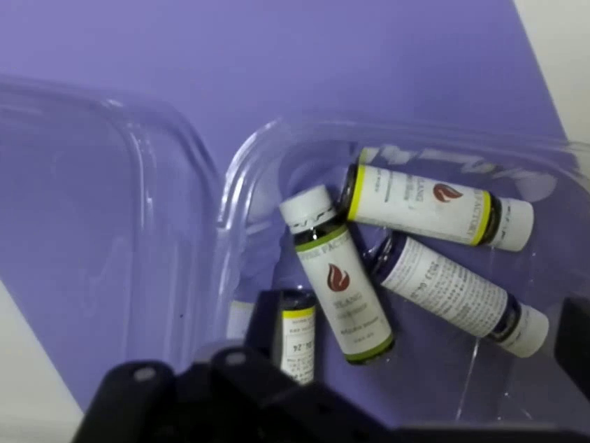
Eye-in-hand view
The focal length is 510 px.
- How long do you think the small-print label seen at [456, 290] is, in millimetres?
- 51 mm, roughly.
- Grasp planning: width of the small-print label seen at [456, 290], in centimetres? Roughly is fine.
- Best guess: 2 cm.
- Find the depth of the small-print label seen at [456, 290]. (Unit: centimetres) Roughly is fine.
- 22 cm, roughly.
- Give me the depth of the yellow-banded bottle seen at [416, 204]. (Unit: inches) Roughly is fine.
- 8 in or so.
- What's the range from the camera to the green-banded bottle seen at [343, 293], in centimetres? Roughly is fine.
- Looks like 22 cm.
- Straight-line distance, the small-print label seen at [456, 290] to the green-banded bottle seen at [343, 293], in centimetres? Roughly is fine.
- Close to 5 cm.
